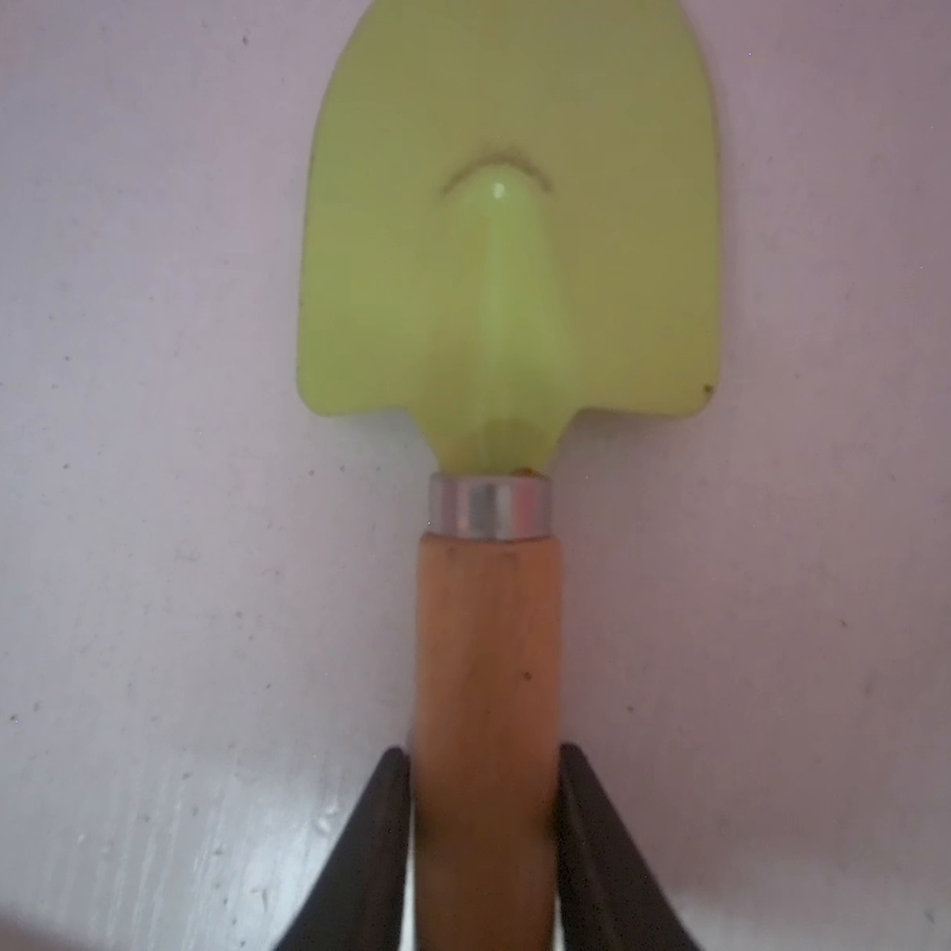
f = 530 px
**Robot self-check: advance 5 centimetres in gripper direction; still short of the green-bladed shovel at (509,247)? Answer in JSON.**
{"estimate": false}

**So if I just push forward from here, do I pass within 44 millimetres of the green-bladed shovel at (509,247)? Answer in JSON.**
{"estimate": false}

